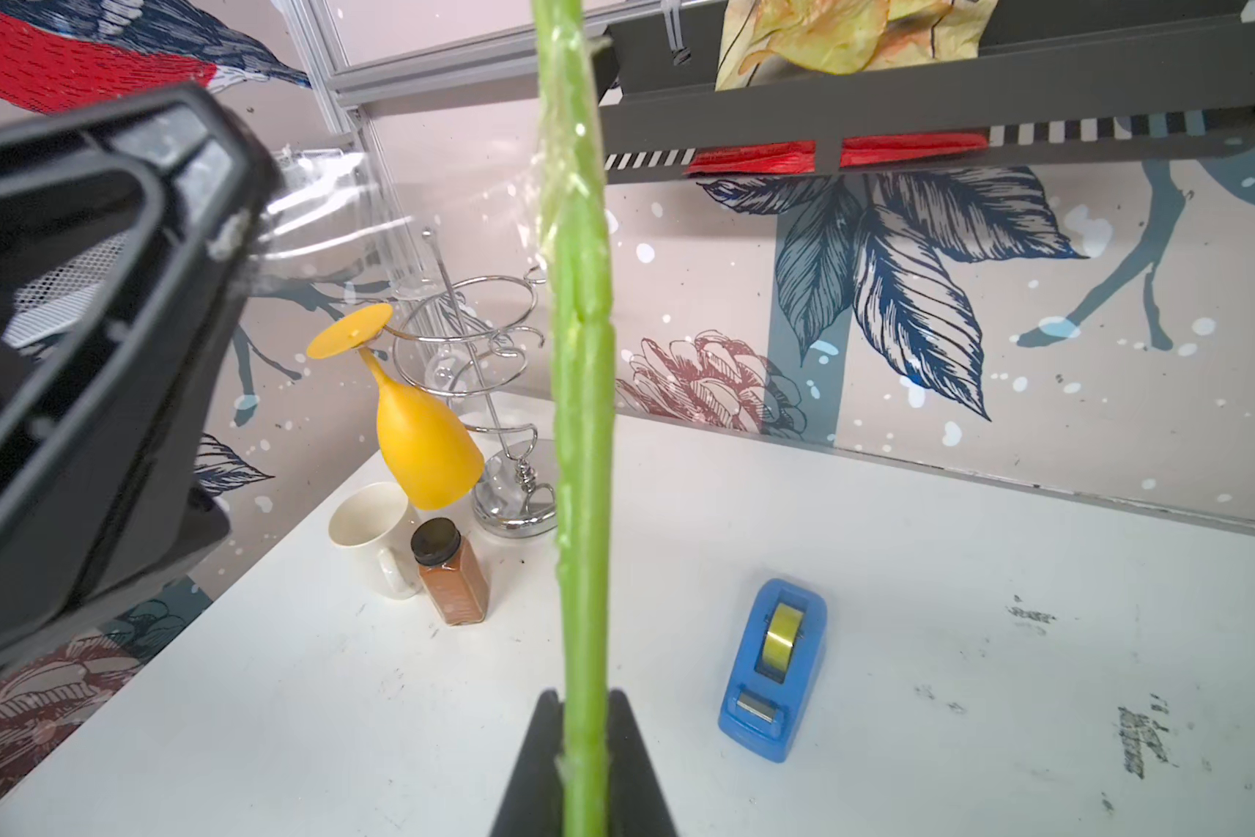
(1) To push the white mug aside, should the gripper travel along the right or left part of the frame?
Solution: Left
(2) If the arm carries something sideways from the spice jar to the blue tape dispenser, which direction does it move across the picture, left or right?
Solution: Right
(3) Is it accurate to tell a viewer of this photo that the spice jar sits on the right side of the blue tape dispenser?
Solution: No
